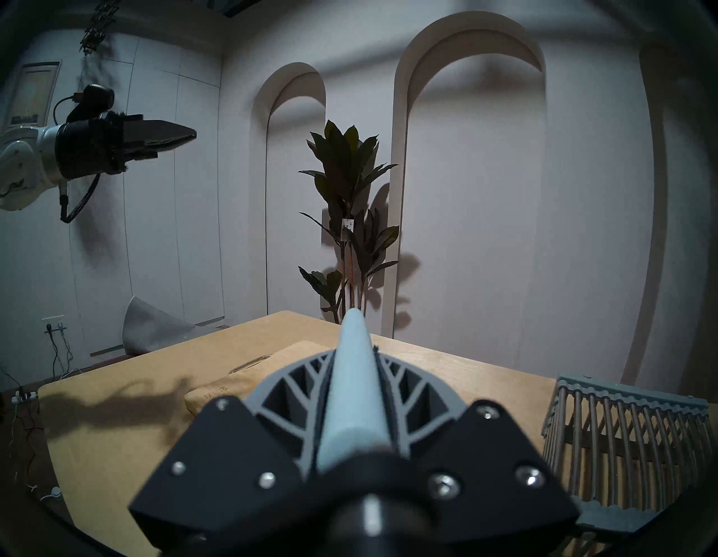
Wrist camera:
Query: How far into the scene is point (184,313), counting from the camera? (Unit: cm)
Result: 235.7 cm
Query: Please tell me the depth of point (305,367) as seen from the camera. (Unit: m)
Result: 0.098 m
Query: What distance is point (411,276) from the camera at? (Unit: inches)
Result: 69.8 in
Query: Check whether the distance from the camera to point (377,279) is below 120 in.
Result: yes
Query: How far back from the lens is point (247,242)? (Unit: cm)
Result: 234.3 cm
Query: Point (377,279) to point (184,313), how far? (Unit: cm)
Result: 183.3 cm
